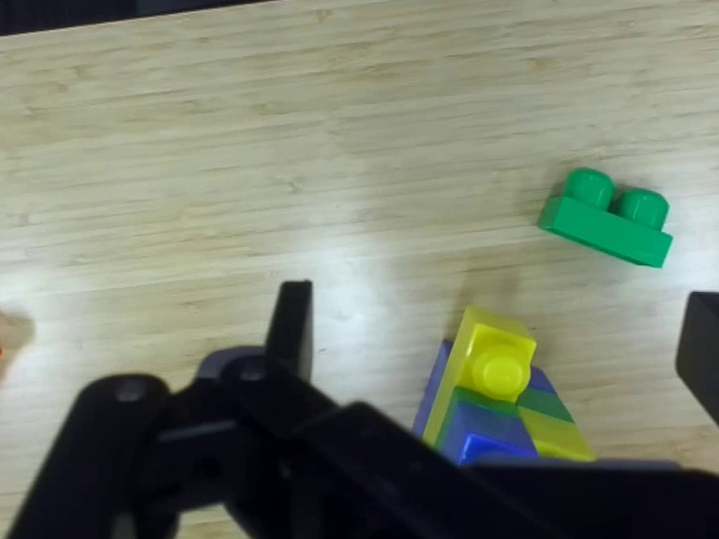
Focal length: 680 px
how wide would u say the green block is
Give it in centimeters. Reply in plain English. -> Looks like 7.0 centimeters.
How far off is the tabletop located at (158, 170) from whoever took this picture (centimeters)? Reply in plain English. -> Roughly 40.8 centimeters.
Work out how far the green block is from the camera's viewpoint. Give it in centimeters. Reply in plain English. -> Close to 37.5 centimeters.
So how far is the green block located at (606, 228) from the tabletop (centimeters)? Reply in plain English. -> Approximately 26.2 centimeters.
